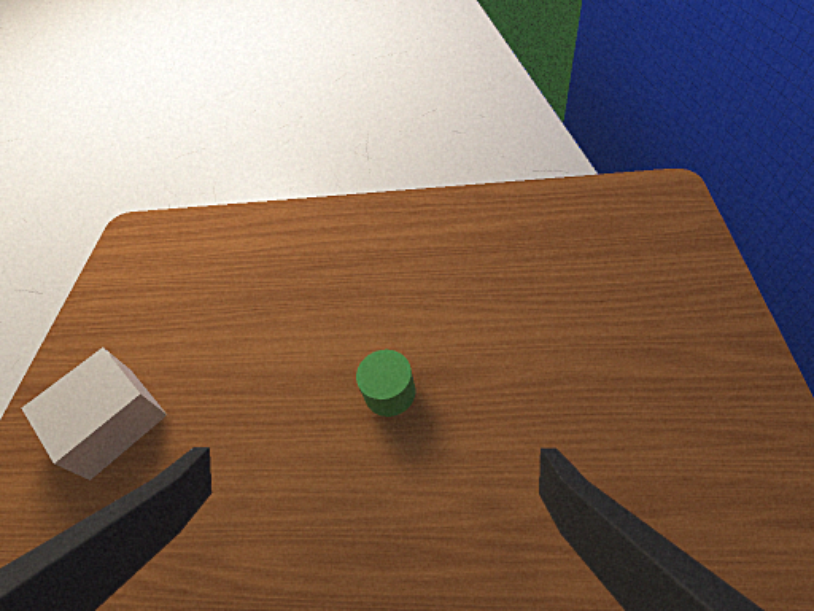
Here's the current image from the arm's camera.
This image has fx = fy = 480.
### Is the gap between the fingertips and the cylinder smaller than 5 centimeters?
no

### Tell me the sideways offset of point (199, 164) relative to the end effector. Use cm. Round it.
17 centimeters to the left

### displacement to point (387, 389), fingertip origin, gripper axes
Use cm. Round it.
0 centimeters to the right, 0 centimeters up and 9 centimeters forward

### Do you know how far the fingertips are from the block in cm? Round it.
about 18 centimeters

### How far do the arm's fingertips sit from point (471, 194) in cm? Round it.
about 25 centimeters

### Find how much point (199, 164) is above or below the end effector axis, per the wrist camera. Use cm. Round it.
14 centimeters up

